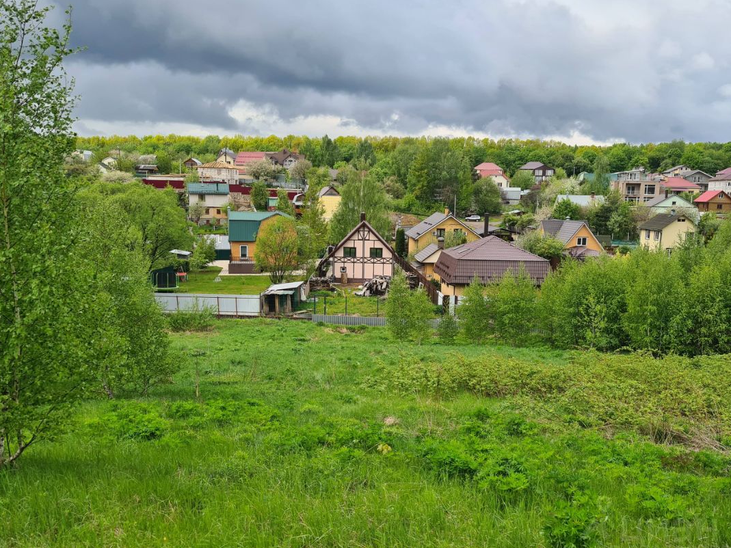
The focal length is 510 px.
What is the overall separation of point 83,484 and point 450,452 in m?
4.18

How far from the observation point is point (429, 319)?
92.4 ft

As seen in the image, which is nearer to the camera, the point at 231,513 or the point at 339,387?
the point at 231,513

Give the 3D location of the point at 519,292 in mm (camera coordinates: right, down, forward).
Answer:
(8014, 959, 26135)

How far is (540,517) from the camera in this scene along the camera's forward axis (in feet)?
15.0

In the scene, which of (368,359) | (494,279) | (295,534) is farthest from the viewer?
(494,279)

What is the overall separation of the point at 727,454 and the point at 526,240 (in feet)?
146

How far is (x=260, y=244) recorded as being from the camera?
4124 centimetres

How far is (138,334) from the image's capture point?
13587mm

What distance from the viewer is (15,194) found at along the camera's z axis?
576 cm

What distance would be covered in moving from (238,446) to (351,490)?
2639 mm

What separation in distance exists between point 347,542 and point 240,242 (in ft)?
162

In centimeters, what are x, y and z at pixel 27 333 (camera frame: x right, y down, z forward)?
(-367, 65, 556)

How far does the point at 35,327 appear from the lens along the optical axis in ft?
18.6

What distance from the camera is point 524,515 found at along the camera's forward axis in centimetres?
458

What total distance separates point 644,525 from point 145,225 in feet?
139

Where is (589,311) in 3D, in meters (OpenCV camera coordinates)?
(10.89, 1.86, 24.33)

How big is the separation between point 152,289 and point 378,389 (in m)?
7.32

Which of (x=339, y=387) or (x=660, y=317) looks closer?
(x=339, y=387)

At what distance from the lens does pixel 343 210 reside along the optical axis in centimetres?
5444

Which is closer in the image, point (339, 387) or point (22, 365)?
point (22, 365)

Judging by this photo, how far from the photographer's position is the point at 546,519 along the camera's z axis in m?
4.47

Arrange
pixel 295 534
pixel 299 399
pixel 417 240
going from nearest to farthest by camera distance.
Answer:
pixel 295 534 → pixel 299 399 → pixel 417 240
